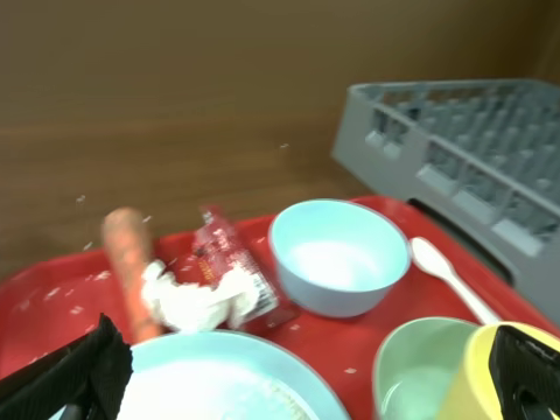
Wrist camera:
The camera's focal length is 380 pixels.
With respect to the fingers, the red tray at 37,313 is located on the left.
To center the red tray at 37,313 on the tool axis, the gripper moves 19.9 cm left and 11.6 cm down.
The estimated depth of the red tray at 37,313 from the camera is 27.5 cm.
